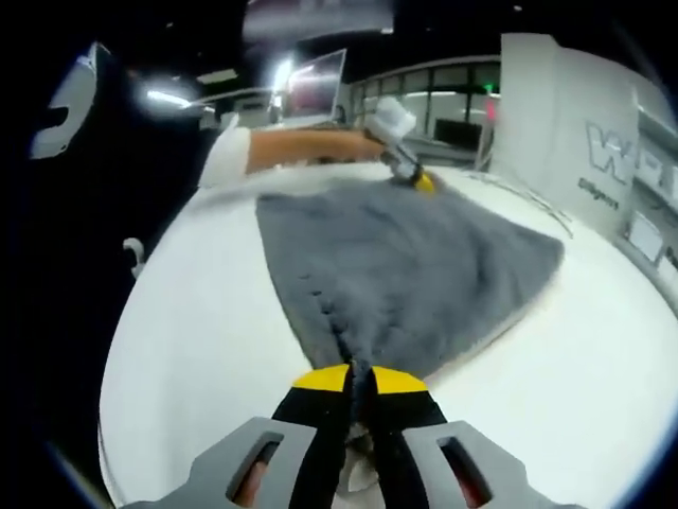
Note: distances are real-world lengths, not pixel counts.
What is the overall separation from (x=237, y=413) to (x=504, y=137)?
2945 millimetres

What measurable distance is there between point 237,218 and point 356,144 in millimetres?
231

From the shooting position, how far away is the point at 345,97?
456.7cm

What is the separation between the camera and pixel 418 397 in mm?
77

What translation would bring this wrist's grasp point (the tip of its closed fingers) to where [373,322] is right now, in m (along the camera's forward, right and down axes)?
(0.007, 0.001, -0.020)

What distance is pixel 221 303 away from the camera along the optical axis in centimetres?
15.9

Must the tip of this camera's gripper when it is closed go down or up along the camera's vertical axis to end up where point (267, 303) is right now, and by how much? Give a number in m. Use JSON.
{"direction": "up", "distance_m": 0.025}

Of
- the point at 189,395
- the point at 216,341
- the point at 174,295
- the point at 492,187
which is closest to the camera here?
the point at 189,395

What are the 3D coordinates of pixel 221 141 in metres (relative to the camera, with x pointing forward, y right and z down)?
(0.264, -0.199, -0.187)

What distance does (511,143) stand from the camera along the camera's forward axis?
1.80 meters

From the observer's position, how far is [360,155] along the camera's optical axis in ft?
1.22

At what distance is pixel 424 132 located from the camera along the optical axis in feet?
12.54

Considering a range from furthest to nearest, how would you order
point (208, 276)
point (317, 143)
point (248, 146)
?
point (317, 143) > point (248, 146) > point (208, 276)

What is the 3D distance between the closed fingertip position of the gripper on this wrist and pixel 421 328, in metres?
0.04

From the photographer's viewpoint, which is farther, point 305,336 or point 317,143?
point 317,143

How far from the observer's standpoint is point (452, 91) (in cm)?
286.2

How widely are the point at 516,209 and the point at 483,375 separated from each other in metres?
0.49

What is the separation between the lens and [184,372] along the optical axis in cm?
10.4

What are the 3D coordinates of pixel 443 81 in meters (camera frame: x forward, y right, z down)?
(2.898, 1.687, -3.412)

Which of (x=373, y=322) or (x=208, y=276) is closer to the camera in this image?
(x=373, y=322)

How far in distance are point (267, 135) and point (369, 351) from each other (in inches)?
13.65

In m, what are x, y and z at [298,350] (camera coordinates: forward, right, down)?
(0.132, -0.034, 0.054)

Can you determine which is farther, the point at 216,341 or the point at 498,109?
the point at 498,109

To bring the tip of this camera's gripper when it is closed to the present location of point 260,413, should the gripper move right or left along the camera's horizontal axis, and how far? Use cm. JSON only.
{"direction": "left", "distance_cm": 6.2}

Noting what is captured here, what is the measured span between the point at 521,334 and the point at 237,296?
241 mm

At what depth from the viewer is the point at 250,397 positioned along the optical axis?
0.336 ft

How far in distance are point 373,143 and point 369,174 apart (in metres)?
0.18
